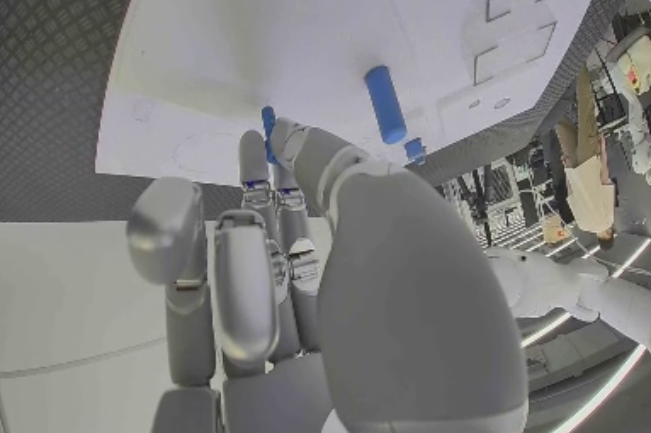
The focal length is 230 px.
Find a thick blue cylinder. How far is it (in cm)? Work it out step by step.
Position in the image: (378, 80)
Edge pixels: (375, 69), (396, 142)
Apparent span = √((396 − 375)² + (142 − 69)²) = 76 px
Physical span ≈ 4.3 cm
Depth = focal length × physical span ÷ apparent span = 230 × 4.3 ÷ 76 = 13.0 cm
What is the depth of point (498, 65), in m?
0.14
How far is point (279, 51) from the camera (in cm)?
11.6
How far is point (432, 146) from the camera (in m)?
0.33
